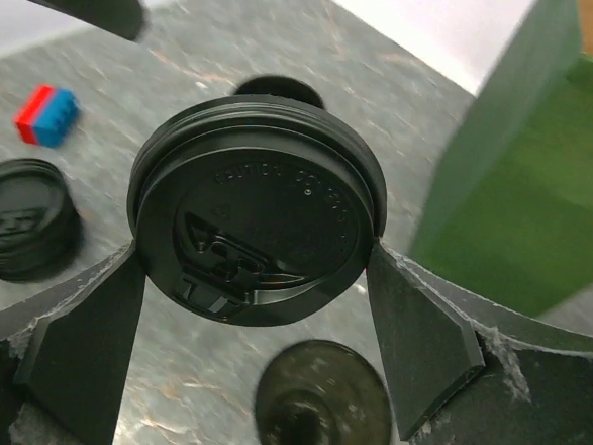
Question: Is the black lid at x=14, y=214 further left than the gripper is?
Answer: Yes.

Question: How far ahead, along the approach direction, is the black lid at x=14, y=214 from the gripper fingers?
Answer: The black lid at x=14, y=214: 5.4 in.

